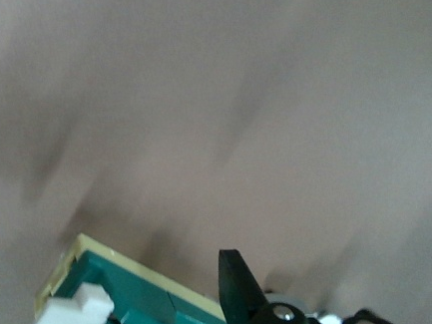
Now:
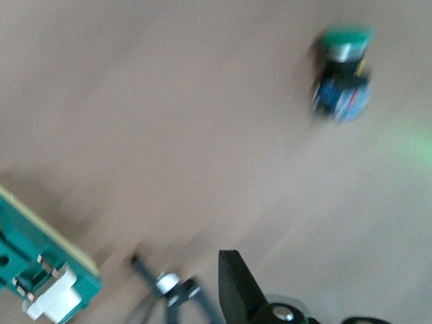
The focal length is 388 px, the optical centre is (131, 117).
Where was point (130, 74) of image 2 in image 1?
[233, 49]
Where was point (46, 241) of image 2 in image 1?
[174, 307]
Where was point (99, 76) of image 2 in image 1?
[192, 62]
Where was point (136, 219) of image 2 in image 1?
[281, 246]
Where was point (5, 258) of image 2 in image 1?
out of view
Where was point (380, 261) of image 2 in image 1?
out of view
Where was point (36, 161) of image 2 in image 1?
[133, 197]
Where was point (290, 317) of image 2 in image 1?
on the gripper
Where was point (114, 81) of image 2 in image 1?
[214, 64]
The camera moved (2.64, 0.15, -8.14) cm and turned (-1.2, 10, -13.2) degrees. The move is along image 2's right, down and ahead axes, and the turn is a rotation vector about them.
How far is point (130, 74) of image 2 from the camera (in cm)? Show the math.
In image 1: (233, 49)
Lens distortion: small
Corrected for the turn = (233, 49) rotated by (1.2, -10, 13.2) degrees = (177, 60)
Parallax in x = 177 - 130 = 47 px
Pixels from centre = 177 - 131 = 46 px
Depth = (focal length × move right - pixels from centre × move ahead) / parallax = (388 × 2.64 - 46 × (-8.14)) / 47 = (1024.32 - (-374.44)) / 47 = 1398.76 / 47 = 29.8 cm
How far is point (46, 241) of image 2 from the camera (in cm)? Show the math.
In image 1: (174, 307)
Lens distortion: small
Corrected for the turn = (174, 307) rotated by (1.2, -10, 13.2) degrees = (63, 295)
Parallax in y = 295 - 241 = 54 px
Pixels from centre = 295 - 117 = 178 px
Depth = (focal length × move down - pixels from centre × move ahead) / parallax = (388 × 0.15 - 178 × (-8.14)) / 54 = (58.2 - (-1448.92)) / 54 = 1507.12 / 54 = 27.9 cm
